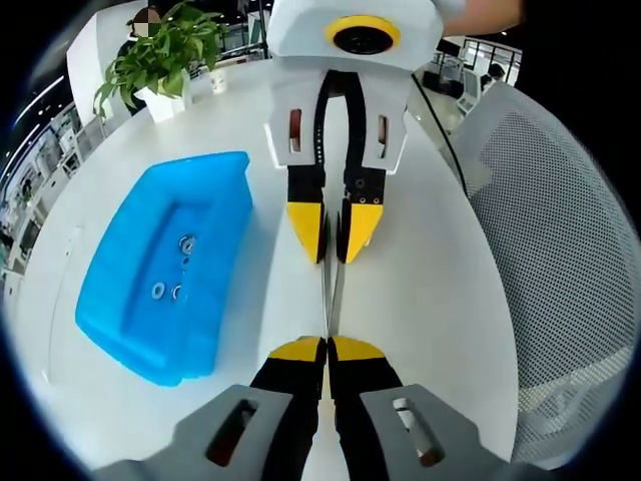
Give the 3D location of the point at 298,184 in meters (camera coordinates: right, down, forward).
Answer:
(-0.015, -0.033, 0.120)

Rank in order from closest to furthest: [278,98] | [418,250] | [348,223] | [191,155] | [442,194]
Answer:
[278,98] → [348,223] → [418,250] → [442,194] → [191,155]

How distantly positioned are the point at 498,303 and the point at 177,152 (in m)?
0.46

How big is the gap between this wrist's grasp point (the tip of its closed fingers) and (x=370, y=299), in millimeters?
41

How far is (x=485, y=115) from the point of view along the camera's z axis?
0.628ft

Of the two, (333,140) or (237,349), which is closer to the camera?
(237,349)

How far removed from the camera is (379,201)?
126 mm

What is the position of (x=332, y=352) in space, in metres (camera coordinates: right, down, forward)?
(0.004, 0.056, 0.096)

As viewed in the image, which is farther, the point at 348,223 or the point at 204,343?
the point at 348,223

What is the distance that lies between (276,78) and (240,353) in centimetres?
16.6

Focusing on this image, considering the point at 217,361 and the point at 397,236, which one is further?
the point at 397,236

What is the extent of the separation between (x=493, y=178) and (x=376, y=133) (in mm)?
211

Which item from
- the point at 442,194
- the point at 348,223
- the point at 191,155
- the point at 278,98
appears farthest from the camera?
the point at 191,155

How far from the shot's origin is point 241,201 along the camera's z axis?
0.15 metres

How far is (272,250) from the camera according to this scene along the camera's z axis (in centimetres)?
16.1

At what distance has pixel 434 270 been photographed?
0.15 m

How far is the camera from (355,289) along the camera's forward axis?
0.469 feet

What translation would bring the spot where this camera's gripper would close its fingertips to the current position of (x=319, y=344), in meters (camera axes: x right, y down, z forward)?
(-0.006, -0.004, -0.012)

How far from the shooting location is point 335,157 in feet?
0.77

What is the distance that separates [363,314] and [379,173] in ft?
0.29

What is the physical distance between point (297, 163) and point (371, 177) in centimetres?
4.4

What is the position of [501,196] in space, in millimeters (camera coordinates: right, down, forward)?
(216, -54, 187)

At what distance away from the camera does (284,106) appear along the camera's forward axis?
0.10 m

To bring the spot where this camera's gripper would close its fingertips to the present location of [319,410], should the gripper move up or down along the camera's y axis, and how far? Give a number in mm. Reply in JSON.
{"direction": "down", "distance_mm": 41}

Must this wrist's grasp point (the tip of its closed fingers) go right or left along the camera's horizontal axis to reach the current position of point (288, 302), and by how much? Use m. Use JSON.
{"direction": "left", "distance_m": 0.027}

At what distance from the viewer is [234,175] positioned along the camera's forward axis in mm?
134

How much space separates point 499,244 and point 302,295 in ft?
0.73
